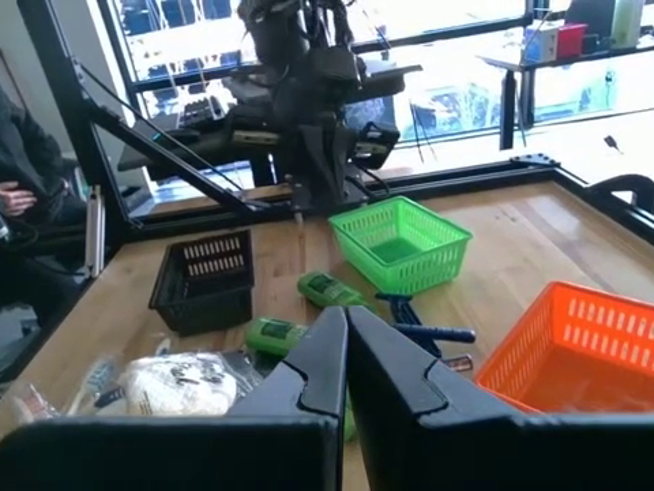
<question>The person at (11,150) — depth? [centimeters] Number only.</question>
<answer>129.1</answer>
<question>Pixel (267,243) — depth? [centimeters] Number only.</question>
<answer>65.9</answer>
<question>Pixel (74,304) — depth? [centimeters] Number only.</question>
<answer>56.8</answer>
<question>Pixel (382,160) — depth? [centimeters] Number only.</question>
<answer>49.5</answer>
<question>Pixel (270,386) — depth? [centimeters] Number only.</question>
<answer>6.5</answer>
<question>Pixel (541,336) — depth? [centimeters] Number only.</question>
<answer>37.1</answer>
